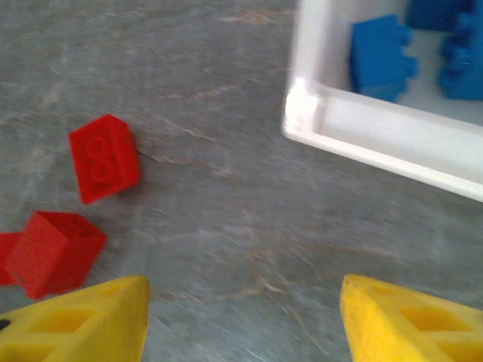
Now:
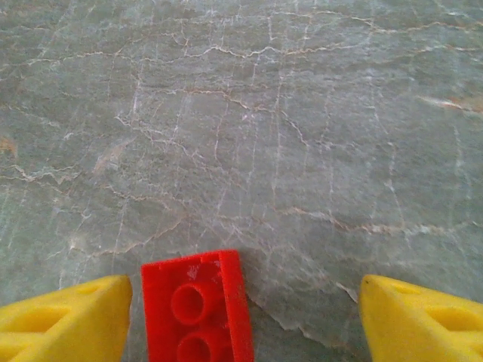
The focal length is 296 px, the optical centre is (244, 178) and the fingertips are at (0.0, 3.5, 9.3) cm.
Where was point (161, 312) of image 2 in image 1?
[81, 155]
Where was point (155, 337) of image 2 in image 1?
[79, 169]
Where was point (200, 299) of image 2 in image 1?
[101, 143]
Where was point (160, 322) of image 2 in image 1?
[81, 160]
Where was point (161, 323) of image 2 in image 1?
[82, 160]
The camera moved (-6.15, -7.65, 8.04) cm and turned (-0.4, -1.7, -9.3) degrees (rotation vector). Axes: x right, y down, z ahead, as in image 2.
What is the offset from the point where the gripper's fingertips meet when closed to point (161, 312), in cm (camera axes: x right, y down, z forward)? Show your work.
Same point in image 1: (81, 155)
Lens distortion: small
Without the rotation = (81, 155) rotated by (0.4, 1.7, 9.3) degrees = (98, 128)
Parallax in y = 128 - 312 = -184 px
Pixels from centre = 128 - 178 = -50 px
Depth = (focal length * move down - pixels from centre * move ahead) / parallax = (296 * (-7.65) - (-50) * 8.04) / (-184) = (-2264.4 - (-402)) / (-184) = -1862.4 / (-184) = 10.1 cm
Right of the camera = (x - centre x) * depth / focal length = (161 - 244) * 10.1 / 296 = -2.8 cm
Down from the camera = (y - centre y) * depth / focal length = (312 - 178) * 10.1 / 296 = 4.6 cm
From the fingertips = (right, down, depth) - fingertips = (-2.8, 4.6, 10.1) - (0.0, 3.5, 9.3) = (-2.8, 1.1, 0.8) cm
Would the fingertips close on that exact spot? maybe
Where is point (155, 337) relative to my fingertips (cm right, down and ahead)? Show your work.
Same point in image 1: (79, 169)
Lens distortion: small
Without the rotation = (79, 169) rotated by (0.4, 1.7, 9.3) degrees = (94, 142)
Parallax in y = 142 - 337 = -195 px
Pixels from centre = 142 - 178 = -36 px
Depth = (focal length * move down - pixels from centre * move ahead) / parallax = (296 * (-7.65) - (-36) * 8.04) / (-195) = (-2264.4 - (-289.44)) / (-195) = -1974.96 / (-195) = 10.1 cm
Right of the camera = (x - centre x) * depth / focal length = (155 - 244) * 10.1 / 296 = -3.0 cm
Down from the camera = (y - centre y) * depth / focal length = (337 - 178) * 10.1 / 296 = 5.4 cm
From the fingertips = (right, down, depth) - fingertips = (-3.0, 5.4, 10.1) - (0.0, 3.5, 9.3) = (-3.0, 1.9, 0.8) cm
Would the fingertips close on that exact spot? no
